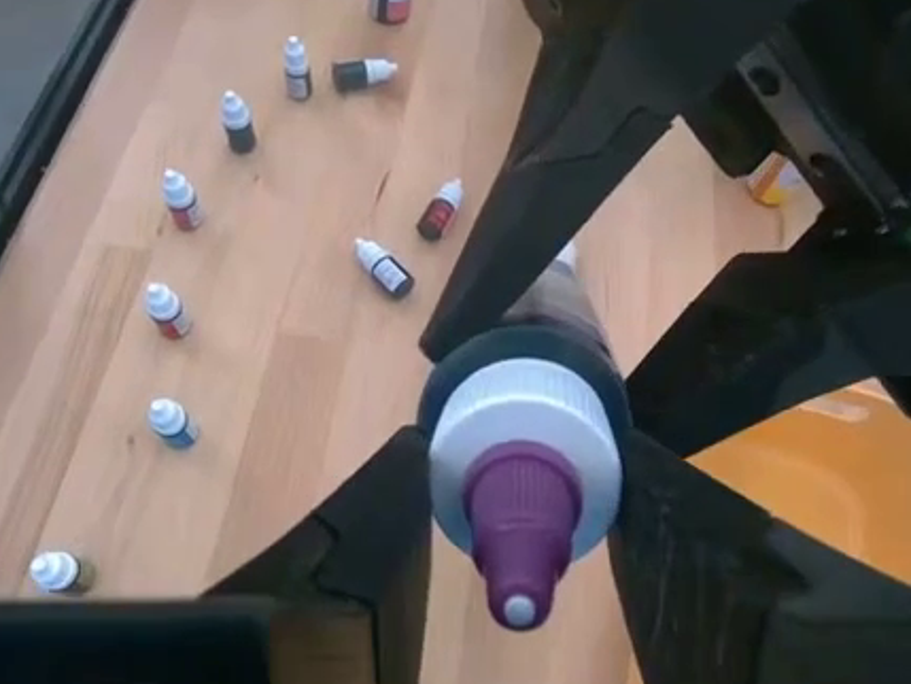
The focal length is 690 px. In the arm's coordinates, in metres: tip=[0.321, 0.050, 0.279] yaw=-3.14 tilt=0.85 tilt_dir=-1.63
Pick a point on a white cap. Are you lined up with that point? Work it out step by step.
White cap: at (472, 428)
Where the gripper would land if lowered vertically: (503, 464)
Offset right in the picture ~ -0.007 m
Offset up in the picture ~ -0.001 m
Picture right, in the arm's axes = (cos(yaw), sin(yaw)) = (cos(-3.14), sin(-3.14)) = (-1.000, -0.002)
Picture up, in the arm's axes = (-sin(yaw), cos(yaw)) = (0.002, -1.000)
Move = offset right * picture right + offset up * picture up = -0.007 * (-1.000, -0.002) + (-0.001) * (0.002, -1.000) = (0.007, 0.001) m
Target = tip + move = (0.321, 0.050) + (0.007, 0.001) = (0.328, 0.051) m
Distance to move = sqrt(0.007**2 + 0.001**2) = 0.007 m
Lined up (within 0.02 m)? 0.007 < 0.02, so yes
